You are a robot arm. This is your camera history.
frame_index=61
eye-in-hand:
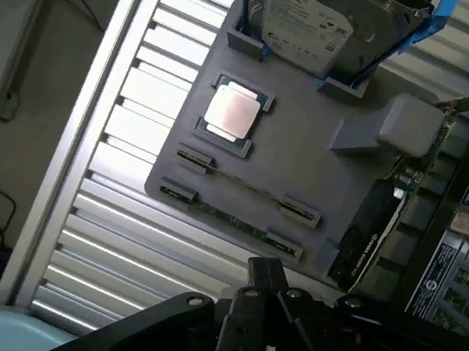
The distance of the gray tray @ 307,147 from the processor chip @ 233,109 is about 7.8 centimetres.
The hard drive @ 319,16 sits 21.6 centimetres from the camera.
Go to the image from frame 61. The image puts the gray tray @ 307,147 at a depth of 32.5 centimetres.
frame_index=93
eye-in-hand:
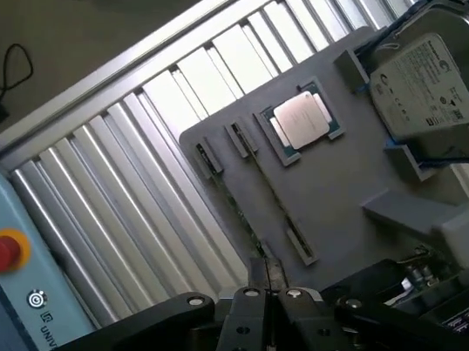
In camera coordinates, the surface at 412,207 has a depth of 24.7 centimetres.
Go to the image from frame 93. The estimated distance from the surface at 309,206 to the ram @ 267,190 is 4.2 centimetres.
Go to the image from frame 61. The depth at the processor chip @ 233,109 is 31.1 centimetres.
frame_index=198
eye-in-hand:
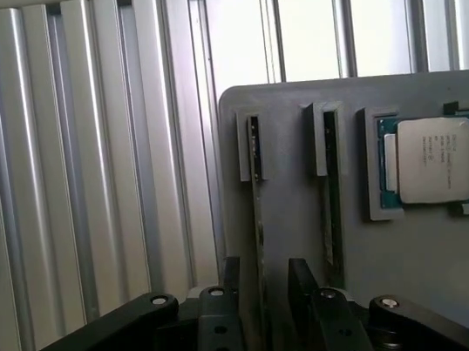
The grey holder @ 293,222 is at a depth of 18.6 centimetres.
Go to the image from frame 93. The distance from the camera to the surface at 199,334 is 10.0 centimetres.
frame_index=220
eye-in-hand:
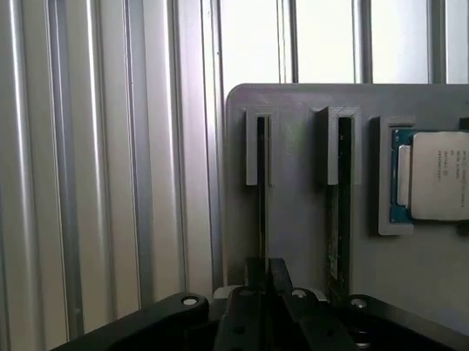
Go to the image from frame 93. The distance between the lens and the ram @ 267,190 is 32.1 centimetres.
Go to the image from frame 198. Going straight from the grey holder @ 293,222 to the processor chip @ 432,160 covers 7.6 centimetres.
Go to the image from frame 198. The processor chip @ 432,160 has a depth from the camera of 16.9 centimetres.
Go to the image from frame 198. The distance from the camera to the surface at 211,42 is 19.1 centimetres.
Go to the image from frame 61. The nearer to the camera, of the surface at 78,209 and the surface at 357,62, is the surface at 357,62.
